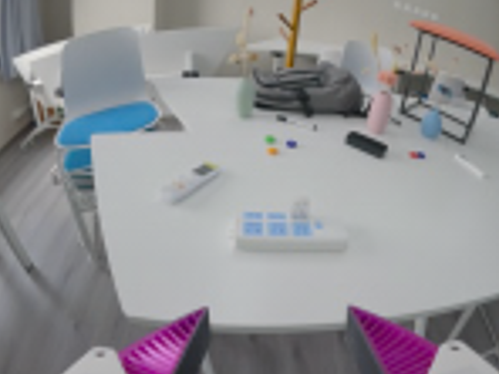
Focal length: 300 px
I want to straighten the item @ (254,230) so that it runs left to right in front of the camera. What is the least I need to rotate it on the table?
2°
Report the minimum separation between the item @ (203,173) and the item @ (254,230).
5.9 inches
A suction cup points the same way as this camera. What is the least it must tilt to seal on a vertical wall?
36°
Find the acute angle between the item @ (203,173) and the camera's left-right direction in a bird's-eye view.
55°
